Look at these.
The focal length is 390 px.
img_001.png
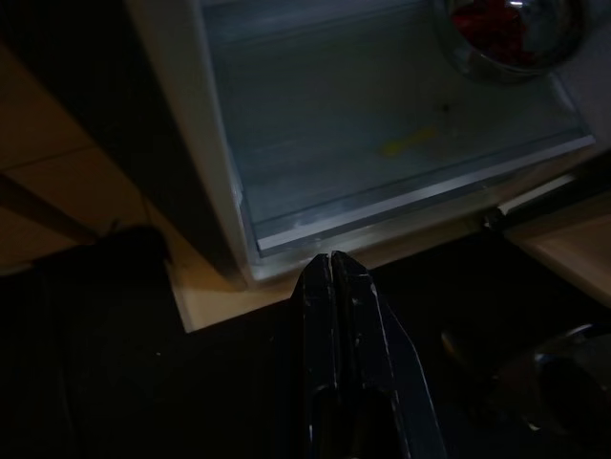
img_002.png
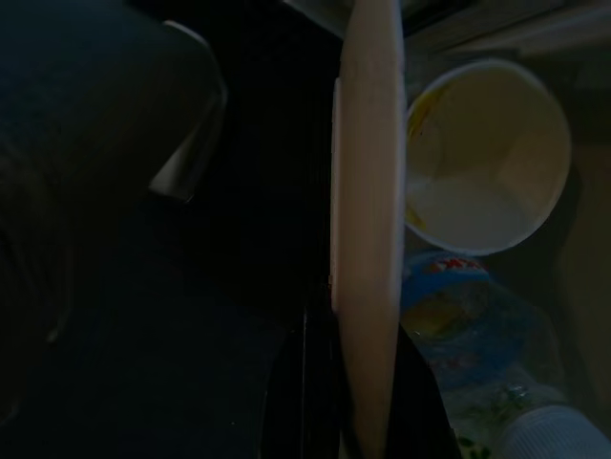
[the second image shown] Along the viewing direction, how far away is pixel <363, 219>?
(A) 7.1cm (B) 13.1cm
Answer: A
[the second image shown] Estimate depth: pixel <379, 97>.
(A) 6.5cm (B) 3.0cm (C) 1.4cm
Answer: A
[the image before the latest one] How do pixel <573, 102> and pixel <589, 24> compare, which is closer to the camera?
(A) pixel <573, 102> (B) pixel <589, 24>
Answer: B
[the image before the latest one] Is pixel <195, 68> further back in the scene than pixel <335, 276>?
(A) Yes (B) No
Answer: A
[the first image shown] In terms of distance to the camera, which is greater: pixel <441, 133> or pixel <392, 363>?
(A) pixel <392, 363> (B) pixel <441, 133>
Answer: B
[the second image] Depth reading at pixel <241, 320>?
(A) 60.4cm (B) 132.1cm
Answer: A
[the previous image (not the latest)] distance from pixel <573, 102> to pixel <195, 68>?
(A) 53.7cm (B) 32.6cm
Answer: A
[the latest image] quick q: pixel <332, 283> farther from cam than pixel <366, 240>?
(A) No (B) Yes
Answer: B
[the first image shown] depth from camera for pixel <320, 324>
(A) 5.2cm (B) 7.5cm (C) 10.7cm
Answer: B
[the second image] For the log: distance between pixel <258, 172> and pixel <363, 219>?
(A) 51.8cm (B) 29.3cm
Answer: A
